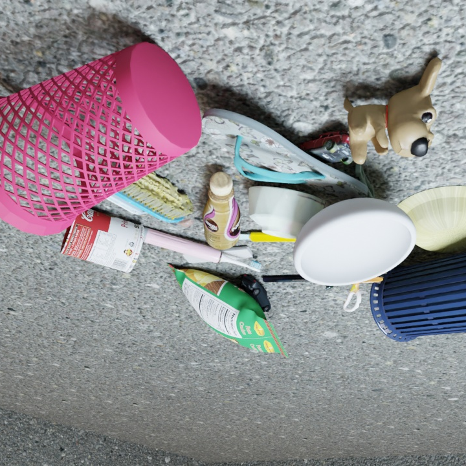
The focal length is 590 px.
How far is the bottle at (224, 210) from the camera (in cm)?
92.3
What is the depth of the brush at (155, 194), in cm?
91.2
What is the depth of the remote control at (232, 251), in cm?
110.6
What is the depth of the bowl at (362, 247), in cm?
85.0
